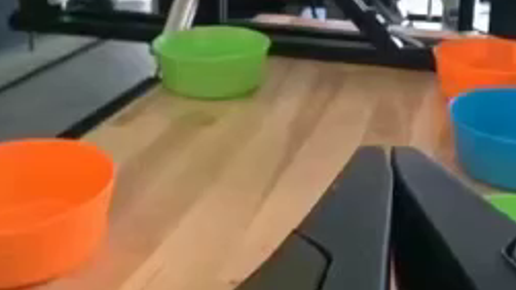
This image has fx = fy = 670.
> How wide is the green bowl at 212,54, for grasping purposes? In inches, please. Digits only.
4.1
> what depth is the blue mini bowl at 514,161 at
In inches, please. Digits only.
19.4
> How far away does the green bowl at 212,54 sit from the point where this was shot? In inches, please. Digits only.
28.5
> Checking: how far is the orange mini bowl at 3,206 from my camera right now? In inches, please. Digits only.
17.1
